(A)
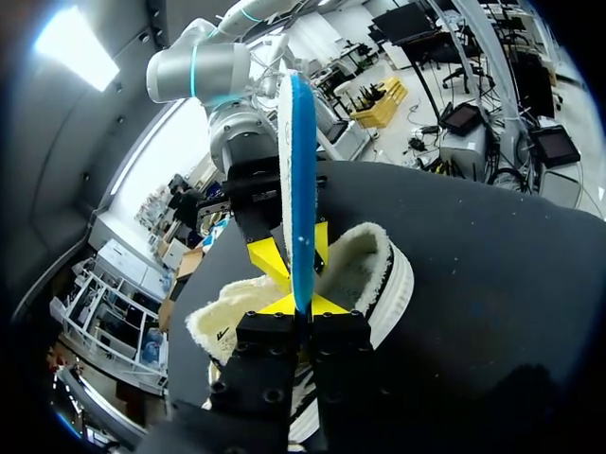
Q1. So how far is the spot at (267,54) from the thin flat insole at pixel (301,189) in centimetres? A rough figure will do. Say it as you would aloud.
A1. One hundred forty-five centimetres.

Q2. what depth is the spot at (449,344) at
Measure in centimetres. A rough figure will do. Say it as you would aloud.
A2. Nine centimetres.

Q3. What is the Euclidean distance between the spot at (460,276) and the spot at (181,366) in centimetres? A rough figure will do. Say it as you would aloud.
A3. Fifty-four centimetres.

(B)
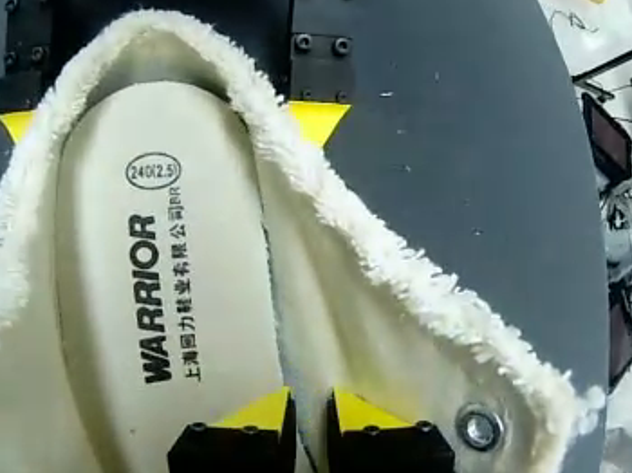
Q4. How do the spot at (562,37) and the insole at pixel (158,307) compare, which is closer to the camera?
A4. The insole at pixel (158,307).

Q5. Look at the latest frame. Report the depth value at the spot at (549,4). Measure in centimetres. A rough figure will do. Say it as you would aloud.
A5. One hundred forty centimetres.

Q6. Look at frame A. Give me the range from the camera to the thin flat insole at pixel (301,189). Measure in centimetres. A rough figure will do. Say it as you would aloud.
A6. Six centimetres.

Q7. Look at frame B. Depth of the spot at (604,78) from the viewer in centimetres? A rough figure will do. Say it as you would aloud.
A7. One hundred forty-eight centimetres.

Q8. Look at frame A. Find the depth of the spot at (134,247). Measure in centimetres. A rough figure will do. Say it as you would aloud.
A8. Three hundred twenty-six centimetres.

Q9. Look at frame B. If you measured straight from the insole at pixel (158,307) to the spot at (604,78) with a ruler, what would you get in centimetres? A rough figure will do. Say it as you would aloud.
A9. Two hundred twenty-eight centimetres.

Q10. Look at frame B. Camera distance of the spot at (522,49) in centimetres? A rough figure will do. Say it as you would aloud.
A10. Nineteen centimetres.

